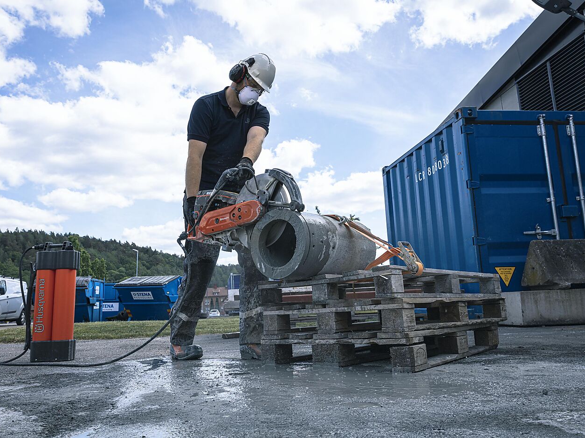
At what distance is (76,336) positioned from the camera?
7829 millimetres

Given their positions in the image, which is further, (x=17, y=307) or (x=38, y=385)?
(x=17, y=307)

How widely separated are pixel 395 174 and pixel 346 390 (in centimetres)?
631

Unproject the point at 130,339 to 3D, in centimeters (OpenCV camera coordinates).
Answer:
(-239, 178, 706)

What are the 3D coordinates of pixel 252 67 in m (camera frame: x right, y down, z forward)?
(-0.31, -1.18, 3.72)

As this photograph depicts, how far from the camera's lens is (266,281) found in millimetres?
3712

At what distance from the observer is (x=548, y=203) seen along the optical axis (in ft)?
20.4

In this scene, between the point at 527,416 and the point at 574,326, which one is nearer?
the point at 527,416

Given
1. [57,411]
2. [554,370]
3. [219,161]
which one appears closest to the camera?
[57,411]

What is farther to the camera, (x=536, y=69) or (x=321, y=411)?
(x=536, y=69)

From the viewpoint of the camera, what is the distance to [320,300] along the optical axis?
125 inches

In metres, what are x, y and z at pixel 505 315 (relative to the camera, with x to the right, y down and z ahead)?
(1.81, 0.82, 4.09)

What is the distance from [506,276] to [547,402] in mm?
4461

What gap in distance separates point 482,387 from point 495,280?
6.85ft

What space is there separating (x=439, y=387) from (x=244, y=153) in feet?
7.61

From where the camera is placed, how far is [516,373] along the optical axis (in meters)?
2.62

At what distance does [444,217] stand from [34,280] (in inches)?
201

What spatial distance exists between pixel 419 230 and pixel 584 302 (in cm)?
240

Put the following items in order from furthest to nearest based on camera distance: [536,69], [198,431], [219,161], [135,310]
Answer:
1. [135,310]
2. [536,69]
3. [219,161]
4. [198,431]

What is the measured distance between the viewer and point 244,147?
4.07 meters

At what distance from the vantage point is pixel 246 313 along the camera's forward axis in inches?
154

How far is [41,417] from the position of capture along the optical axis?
6.61 ft

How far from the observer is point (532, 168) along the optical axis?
247 inches
